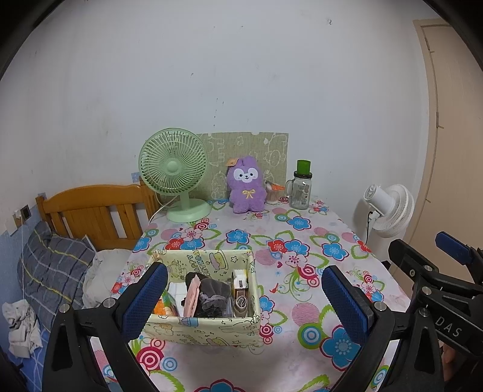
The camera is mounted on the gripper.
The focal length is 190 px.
The pale yellow fabric storage box at (217,264), as compared with the flowered cloth at (305,351), is found further to the left in the image.
With the green desk fan as the reference, the wooden bed headboard at (84,206) lies to the left in the picture.
In terms of distance from the viewer, the pale yellow fabric storage box at (217,264) is, compared with the flowered cloth at (305,351), farther.
Pushing the flowered cloth at (305,351) to the purple plush bunny moves it, in depth from the camera, farther
The horizontal direction the purple plush bunny must move in the image to reach the wooden bed headboard at (84,206) is left.
For the flowered cloth at (305,351) versus the green desk fan in the camera frame, the vertical direction is down.
Vertical direction in the photo, the flowered cloth at (305,351) to the wooden bed headboard at (84,206): up.
